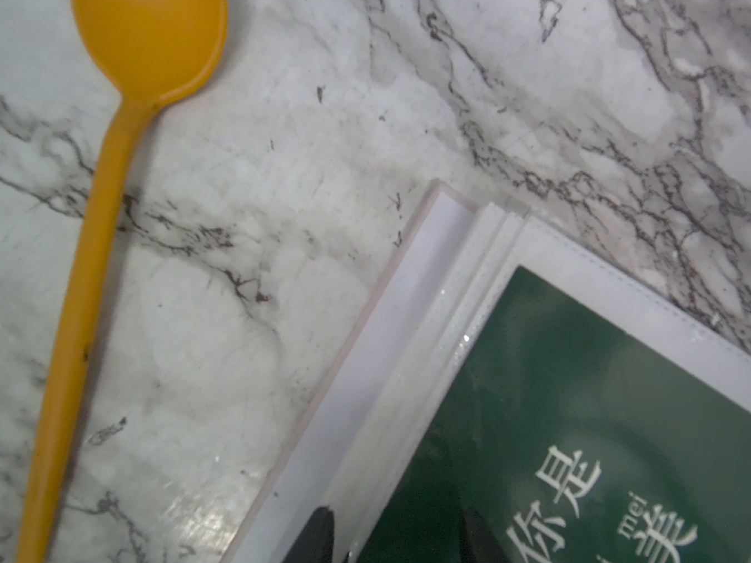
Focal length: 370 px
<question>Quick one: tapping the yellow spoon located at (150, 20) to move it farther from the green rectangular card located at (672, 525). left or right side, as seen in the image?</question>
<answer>Right.</answer>
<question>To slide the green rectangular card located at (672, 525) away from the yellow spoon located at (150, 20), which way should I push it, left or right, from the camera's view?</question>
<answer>Right.</answer>
